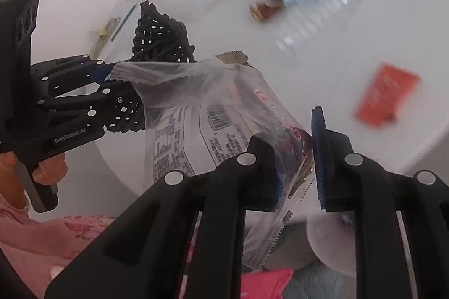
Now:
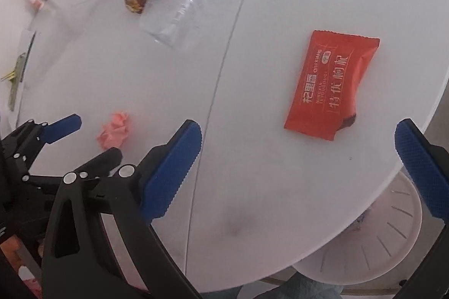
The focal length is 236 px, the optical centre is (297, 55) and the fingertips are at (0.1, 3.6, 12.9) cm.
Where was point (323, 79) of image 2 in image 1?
[383, 94]
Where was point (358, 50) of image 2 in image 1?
[407, 80]
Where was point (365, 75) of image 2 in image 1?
[408, 97]
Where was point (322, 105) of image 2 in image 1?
[379, 109]
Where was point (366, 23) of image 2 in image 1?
[416, 64]
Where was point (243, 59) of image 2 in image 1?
[336, 70]
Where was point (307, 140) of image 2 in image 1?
[366, 125]
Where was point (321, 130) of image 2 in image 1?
[375, 122]
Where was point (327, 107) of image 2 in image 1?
[382, 111]
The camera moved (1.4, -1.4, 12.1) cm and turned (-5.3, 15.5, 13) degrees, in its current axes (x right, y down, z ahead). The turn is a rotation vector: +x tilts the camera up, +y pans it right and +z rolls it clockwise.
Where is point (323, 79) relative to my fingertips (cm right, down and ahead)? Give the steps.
Same point in image 1: (383, 94)
Lens distortion: too large to triangulate
Depth ≈ 16.7 cm
Right of the camera = (x - centre x) · depth / focal length = (323 - 297) · 16.7 / 236 = 1.8 cm
Down from the camera = (y - centre y) · depth / focal length = (79 - 55) · 16.7 / 236 = 1.7 cm
Offset = (right, down, depth) - fingertips = (1.8, 1.7, 16.7) - (0.1, 3.6, 12.9) = (1.7, -1.9, 3.8) cm
Is that point where the fingertips would close? no
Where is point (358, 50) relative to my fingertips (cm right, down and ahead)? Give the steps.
Same point in image 1: (407, 80)
Lens distortion: too large to triangulate
Depth ≈ 16.6 cm
Right of the camera = (x - centre x) · depth / focal length = (358 - 297) · 16.6 / 236 = 4.3 cm
Down from the camera = (y - centre y) · depth / focal length = (50 - 55) · 16.6 / 236 = -0.4 cm
Offset = (right, down, depth) - fingertips = (4.3, -0.4, 16.6) - (0.1, 3.6, 12.9) = (4.2, -4.0, 3.7) cm
Is that point where the fingertips would close? no
